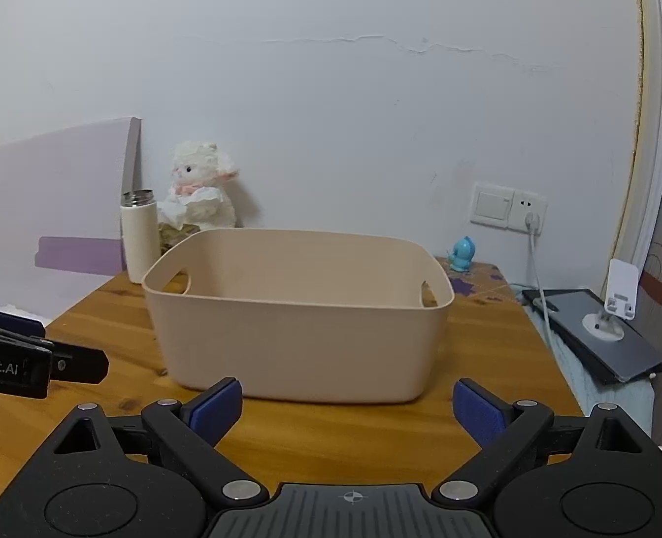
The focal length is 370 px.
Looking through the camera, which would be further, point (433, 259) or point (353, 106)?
point (353, 106)

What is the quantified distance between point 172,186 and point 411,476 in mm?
677

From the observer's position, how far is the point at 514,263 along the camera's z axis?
75.2 centimetres

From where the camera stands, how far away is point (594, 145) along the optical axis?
0.619 m

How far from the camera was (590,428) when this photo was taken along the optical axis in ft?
0.215

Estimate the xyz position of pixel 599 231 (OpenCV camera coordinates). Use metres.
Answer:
(0.618, -0.101, 0.686)

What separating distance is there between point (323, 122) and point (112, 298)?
512 mm

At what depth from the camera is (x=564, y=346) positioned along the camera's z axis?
1.819ft

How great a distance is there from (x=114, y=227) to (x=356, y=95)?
1.992 feet

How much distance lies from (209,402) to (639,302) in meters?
0.923

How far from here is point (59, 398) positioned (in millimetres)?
298

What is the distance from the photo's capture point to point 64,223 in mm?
766

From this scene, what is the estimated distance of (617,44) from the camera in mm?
512

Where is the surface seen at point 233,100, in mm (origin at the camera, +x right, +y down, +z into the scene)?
(-210, -362, 709)

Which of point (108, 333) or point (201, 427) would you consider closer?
point (201, 427)

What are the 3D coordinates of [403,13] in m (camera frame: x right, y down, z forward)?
(0.132, -0.514, 0.595)

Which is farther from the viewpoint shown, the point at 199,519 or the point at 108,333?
the point at 108,333

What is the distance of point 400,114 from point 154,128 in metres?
0.555

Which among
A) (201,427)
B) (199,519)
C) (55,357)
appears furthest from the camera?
(55,357)

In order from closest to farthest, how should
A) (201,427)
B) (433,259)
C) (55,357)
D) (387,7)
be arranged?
(201,427), (55,357), (433,259), (387,7)

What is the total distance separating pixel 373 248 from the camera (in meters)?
0.468

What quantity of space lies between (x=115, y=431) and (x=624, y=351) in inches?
28.79

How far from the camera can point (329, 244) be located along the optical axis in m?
0.471
